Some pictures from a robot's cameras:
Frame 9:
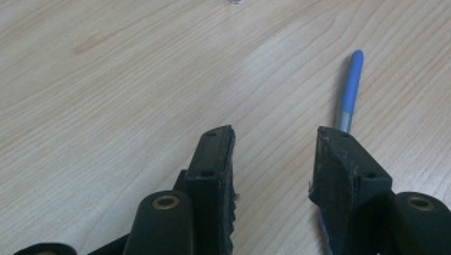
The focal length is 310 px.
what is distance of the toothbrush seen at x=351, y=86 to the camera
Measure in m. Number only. 0.186
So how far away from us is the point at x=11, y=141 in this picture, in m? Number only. 0.188
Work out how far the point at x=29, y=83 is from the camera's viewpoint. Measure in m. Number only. 0.203
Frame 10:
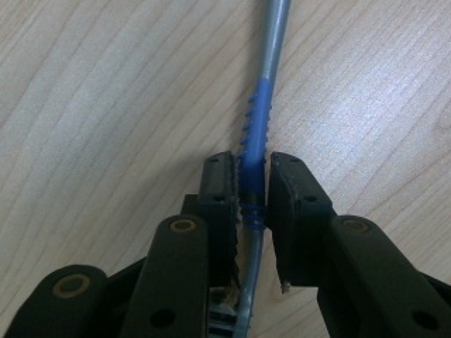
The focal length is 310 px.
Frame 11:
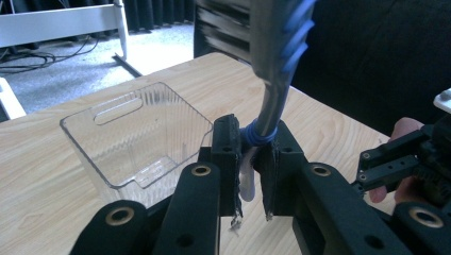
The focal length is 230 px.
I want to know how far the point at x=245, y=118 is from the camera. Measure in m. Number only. 0.422
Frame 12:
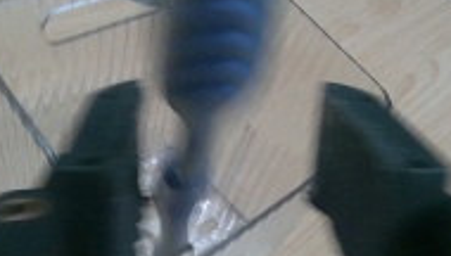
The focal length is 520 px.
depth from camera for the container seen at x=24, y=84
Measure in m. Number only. 0.172
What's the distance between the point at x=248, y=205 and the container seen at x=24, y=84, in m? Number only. 0.127
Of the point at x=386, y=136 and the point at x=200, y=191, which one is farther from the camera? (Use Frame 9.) point at x=386, y=136
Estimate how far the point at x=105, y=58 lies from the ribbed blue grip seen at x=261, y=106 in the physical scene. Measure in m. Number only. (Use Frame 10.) 0.057
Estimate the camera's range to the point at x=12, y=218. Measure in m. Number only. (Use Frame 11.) 0.245
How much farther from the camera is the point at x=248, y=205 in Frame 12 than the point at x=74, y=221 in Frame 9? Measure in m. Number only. 0.087
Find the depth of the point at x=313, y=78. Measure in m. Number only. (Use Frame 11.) 1.288
